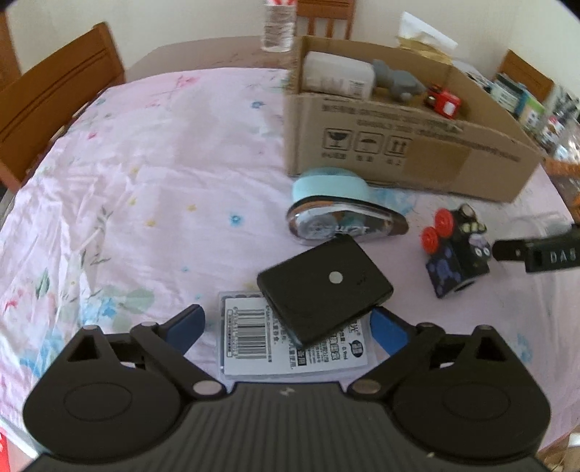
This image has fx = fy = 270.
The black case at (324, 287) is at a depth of 6 in.
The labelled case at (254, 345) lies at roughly 6 in from the camera.
